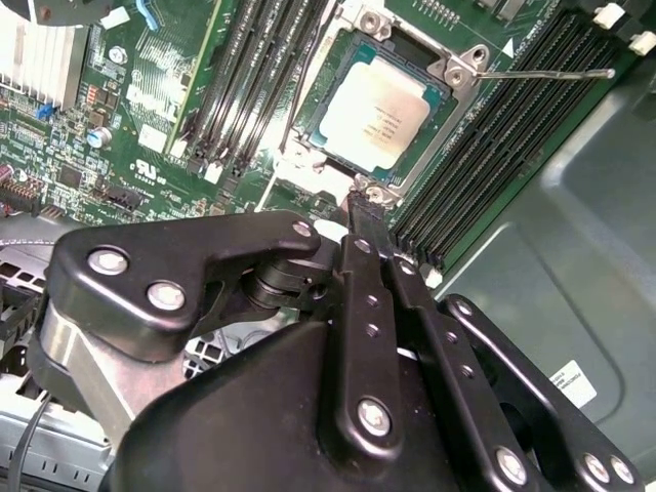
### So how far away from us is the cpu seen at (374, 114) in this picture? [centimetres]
19.2 cm

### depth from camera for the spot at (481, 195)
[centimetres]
21.9 cm

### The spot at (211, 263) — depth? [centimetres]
8.7 cm

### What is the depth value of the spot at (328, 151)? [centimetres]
20.5 cm

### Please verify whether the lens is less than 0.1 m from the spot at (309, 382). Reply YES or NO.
YES

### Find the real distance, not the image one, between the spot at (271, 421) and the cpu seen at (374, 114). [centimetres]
16.1 cm

